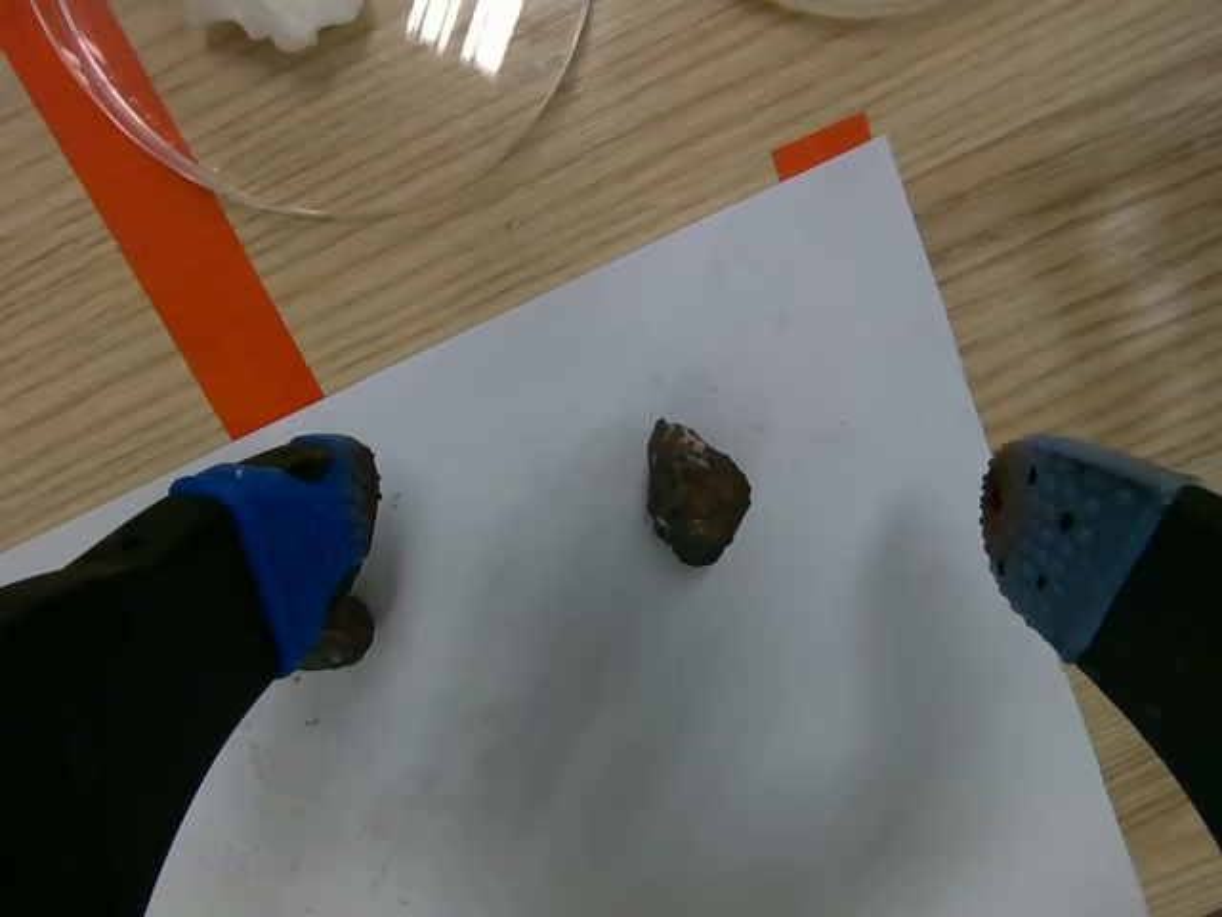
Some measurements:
how wide would u say the brown mineral at (x=697, y=491) is
Use millimeters.
19
i need the depth for the white paper sheet at (x=575, y=763)
Use millimeters.
165
How far is the brown mineral at (x=697, y=491) from where the picture was taken (millimeters)?
134
At what distance from the camera does the petri dish at (x=514, y=113) appear (millimeters)?
135
